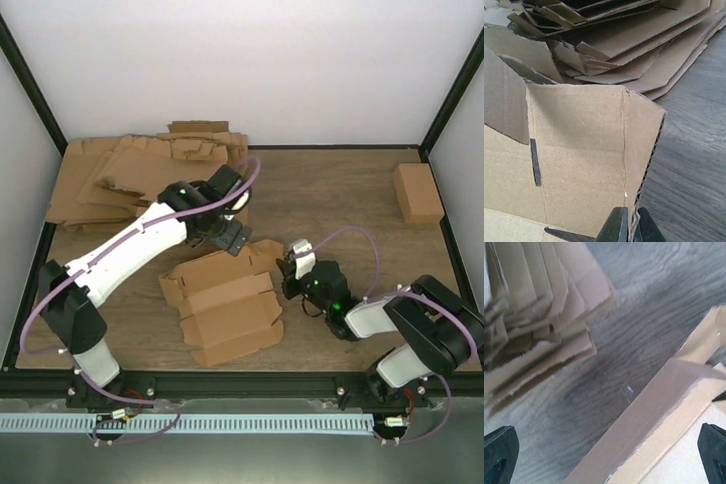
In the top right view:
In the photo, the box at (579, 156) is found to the left of the gripper.
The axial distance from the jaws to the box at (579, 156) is 3.4 cm.
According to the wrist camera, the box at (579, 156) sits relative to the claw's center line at 1.1 cm up.
